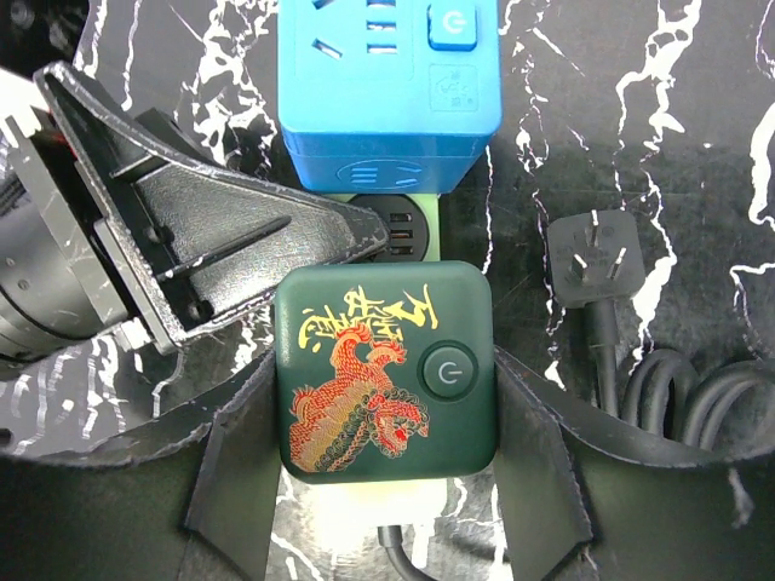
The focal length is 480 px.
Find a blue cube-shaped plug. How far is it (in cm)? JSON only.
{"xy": [391, 109], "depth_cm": 11.2}
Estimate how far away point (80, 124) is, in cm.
15.5
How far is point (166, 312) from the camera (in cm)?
15.7
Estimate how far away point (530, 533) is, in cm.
10.1
